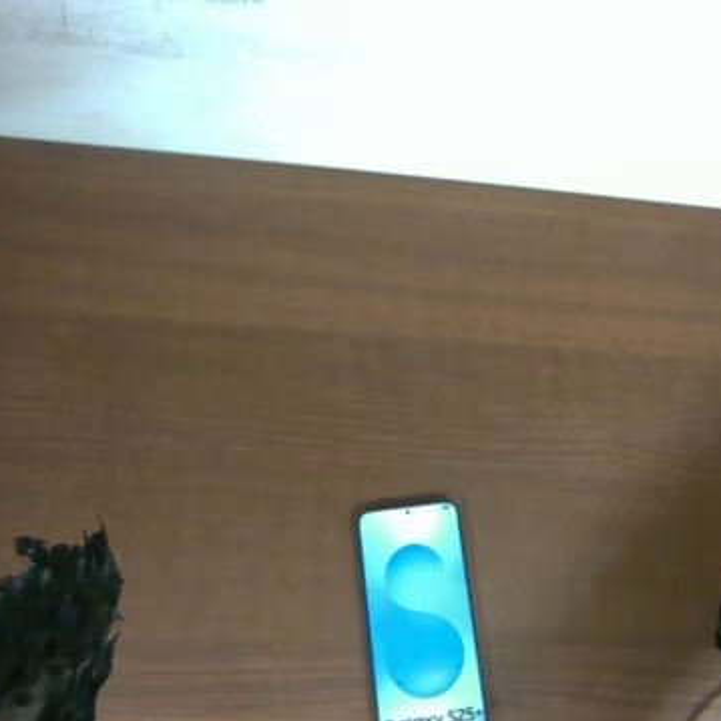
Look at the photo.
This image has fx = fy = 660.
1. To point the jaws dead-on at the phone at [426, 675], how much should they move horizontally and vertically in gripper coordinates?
left by 0.003 m, down by 0.318 m
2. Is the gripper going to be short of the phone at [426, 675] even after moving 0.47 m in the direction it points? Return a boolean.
false
